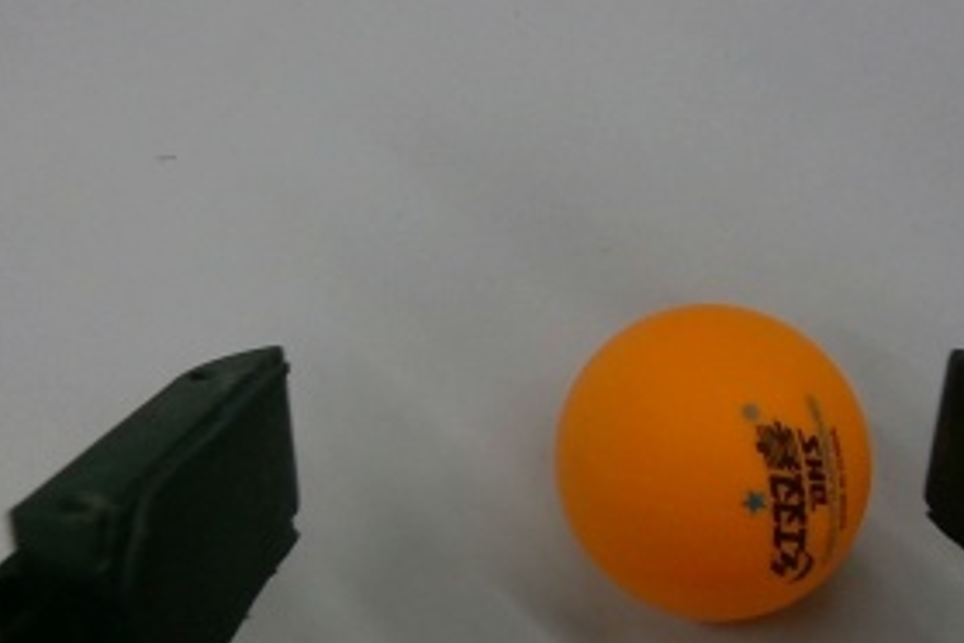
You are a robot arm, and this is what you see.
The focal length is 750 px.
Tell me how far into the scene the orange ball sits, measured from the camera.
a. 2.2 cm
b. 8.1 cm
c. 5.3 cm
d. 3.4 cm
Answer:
b.
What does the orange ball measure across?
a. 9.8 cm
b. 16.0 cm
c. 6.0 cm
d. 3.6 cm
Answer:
d.
